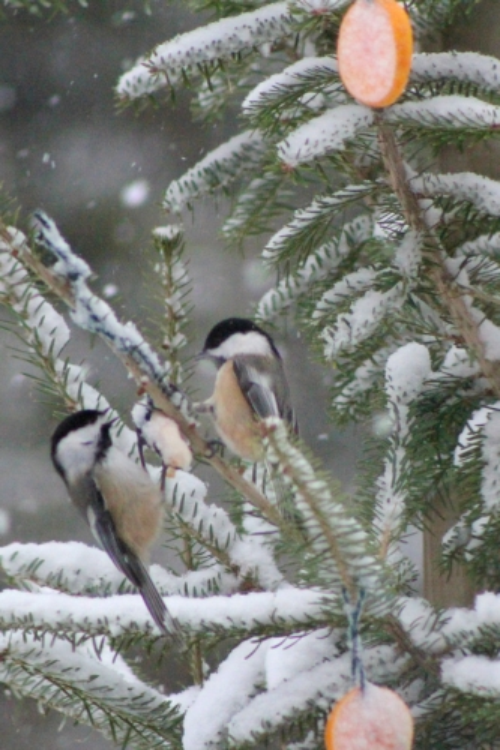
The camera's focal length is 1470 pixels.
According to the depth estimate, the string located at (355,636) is 648 millimeters from the camera.
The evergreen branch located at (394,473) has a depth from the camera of 809 millimeters.
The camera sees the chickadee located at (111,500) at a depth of 887 millimeters.
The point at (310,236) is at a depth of 878 millimeters.
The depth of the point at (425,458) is 866 millimeters.
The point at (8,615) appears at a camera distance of 760 millimeters.
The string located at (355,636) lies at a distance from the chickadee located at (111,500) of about 274 millimeters.
